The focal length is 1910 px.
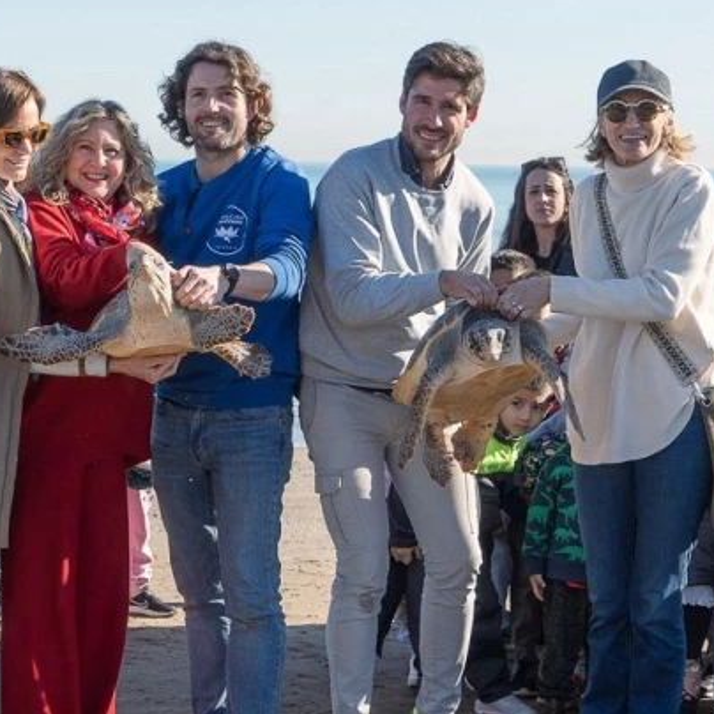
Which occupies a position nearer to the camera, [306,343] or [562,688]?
[306,343]

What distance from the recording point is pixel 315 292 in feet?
19.3

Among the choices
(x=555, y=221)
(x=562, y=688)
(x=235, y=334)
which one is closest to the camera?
(x=235, y=334)

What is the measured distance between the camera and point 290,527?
1124cm

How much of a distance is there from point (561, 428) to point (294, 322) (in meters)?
1.72

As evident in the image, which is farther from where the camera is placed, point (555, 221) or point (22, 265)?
point (555, 221)

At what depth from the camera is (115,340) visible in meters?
5.28

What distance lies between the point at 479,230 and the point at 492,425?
2.06 ft

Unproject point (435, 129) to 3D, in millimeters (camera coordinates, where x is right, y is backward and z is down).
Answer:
(237, -5798, -684)

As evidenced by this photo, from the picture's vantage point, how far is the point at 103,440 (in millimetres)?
5615

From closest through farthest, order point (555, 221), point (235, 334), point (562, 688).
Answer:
point (235, 334), point (562, 688), point (555, 221)

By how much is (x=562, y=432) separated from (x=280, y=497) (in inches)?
65.6

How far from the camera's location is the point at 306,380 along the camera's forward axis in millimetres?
5880

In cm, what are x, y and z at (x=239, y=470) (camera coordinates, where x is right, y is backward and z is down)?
(-35, -567, 34)

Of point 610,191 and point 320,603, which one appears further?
point 320,603

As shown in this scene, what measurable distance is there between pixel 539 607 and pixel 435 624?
143 centimetres

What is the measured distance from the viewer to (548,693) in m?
6.95

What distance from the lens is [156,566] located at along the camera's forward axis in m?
10.0

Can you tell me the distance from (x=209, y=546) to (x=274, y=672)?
1.44 ft

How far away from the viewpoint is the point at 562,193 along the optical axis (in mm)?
8536

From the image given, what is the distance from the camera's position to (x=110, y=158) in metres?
5.60

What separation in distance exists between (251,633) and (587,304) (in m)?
1.41

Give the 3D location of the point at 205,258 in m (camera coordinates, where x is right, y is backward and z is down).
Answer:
(-0.45, -5.73, -0.29)
